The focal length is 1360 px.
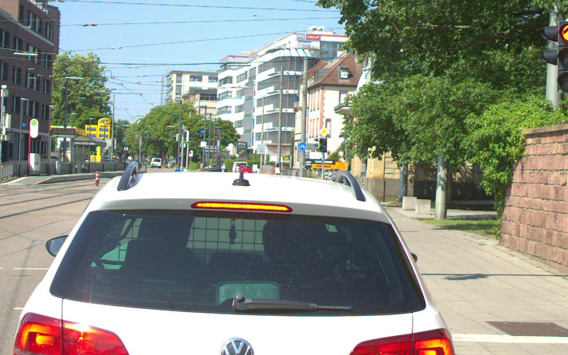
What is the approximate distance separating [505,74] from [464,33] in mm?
11784

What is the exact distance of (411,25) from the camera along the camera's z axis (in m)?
30.9

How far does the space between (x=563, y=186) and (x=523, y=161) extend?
3.01 metres

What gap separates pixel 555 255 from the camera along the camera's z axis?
20467 mm

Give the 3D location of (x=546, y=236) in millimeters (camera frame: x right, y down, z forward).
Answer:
(4083, 917, 21112)

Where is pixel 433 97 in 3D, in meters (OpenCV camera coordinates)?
(4.47, -2.39, 40.59)

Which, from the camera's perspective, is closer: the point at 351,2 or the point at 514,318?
the point at 514,318

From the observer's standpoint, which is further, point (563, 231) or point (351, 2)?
point (351, 2)

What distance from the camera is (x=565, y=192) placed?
20040 millimetres

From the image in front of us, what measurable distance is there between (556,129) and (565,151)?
21.0 inches

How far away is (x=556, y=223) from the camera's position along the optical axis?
20.6 m

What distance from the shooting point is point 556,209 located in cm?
2053

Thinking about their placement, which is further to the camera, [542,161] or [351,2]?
[351,2]

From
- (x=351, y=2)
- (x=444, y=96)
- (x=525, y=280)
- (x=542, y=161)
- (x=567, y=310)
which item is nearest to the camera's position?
(x=567, y=310)

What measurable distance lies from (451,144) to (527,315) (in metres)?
26.8

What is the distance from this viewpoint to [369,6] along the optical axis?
2886 cm

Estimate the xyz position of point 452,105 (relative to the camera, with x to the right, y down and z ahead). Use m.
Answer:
(4.97, -2.12, 40.19)

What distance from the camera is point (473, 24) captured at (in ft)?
100

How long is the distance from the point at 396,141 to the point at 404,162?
19.1ft

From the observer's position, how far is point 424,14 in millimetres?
26326

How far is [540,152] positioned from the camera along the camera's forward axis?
72.1 ft

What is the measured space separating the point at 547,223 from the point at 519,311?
22.8ft

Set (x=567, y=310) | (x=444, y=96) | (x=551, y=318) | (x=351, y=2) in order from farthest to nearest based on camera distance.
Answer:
1. (x=444, y=96)
2. (x=351, y=2)
3. (x=567, y=310)
4. (x=551, y=318)
